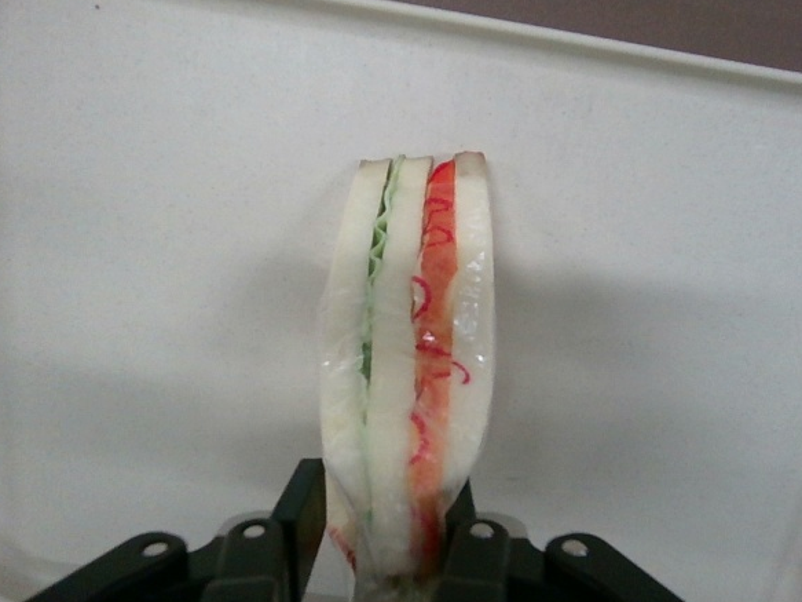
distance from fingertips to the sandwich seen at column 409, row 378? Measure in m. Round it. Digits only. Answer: 0.05
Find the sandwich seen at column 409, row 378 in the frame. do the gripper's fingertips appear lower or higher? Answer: lower
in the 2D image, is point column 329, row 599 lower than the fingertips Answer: yes
